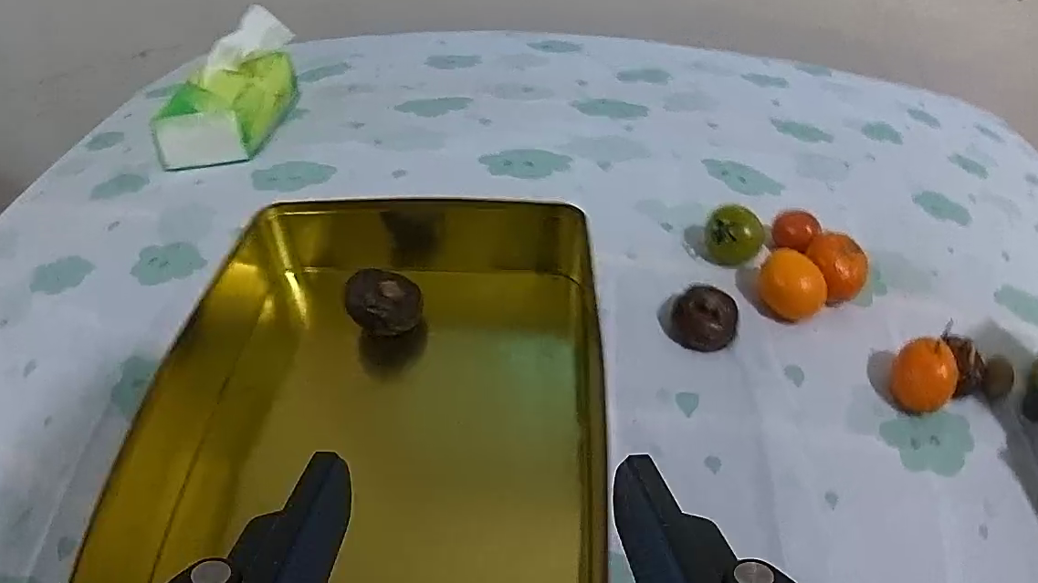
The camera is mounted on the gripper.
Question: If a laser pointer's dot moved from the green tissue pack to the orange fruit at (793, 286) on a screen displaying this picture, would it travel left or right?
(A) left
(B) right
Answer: (B) right

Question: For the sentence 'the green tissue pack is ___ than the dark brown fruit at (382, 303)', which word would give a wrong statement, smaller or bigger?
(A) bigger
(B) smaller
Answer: (B) smaller

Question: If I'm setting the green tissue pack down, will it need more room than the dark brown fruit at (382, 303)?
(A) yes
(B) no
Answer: (A) yes

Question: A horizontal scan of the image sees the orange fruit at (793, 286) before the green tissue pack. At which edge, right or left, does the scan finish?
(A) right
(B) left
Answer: (B) left

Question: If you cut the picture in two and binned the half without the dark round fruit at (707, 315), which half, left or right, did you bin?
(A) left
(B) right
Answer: (A) left

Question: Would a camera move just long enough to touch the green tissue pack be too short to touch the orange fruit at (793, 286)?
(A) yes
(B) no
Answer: (B) no

